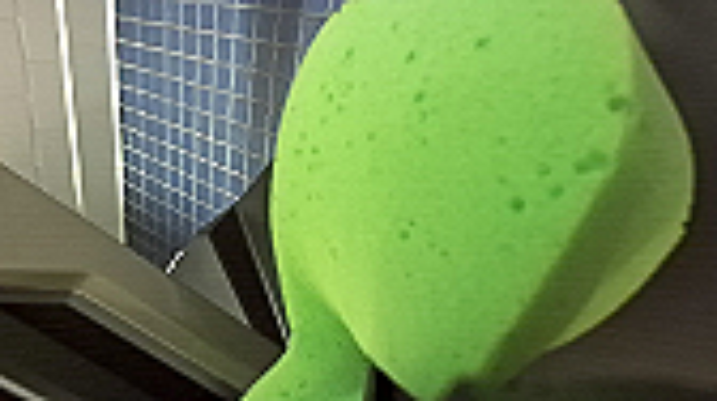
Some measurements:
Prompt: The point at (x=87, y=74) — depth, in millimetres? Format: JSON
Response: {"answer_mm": 891}

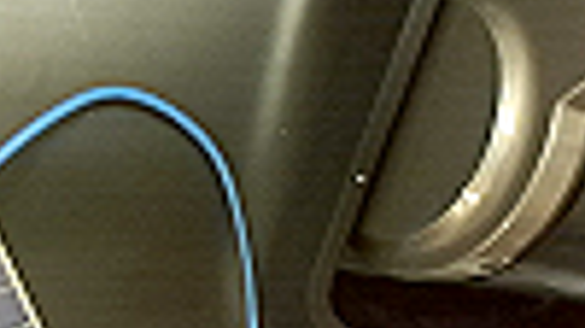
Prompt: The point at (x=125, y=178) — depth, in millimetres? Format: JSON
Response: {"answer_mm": 197}

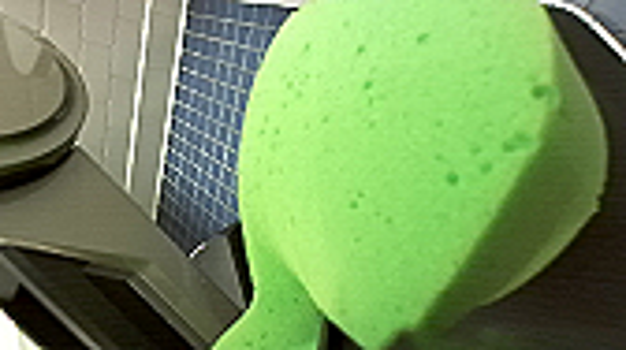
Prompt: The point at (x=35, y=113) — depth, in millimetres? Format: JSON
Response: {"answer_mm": 193}

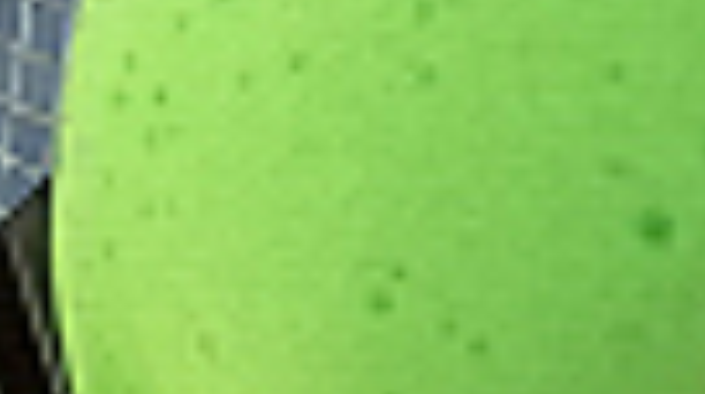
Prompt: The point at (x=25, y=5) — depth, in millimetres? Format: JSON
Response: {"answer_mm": 769}

